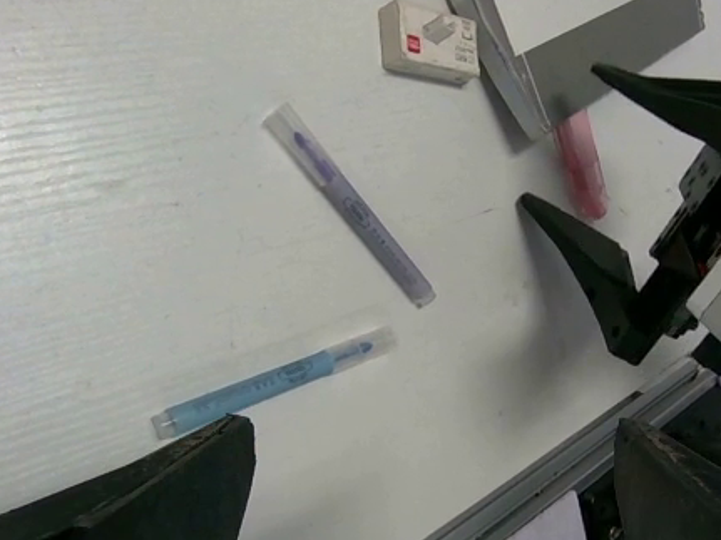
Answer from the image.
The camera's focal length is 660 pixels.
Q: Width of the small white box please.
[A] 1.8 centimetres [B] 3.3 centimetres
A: B
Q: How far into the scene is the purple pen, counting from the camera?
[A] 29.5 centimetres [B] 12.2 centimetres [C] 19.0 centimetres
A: A
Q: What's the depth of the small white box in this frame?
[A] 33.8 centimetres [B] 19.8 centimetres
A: A
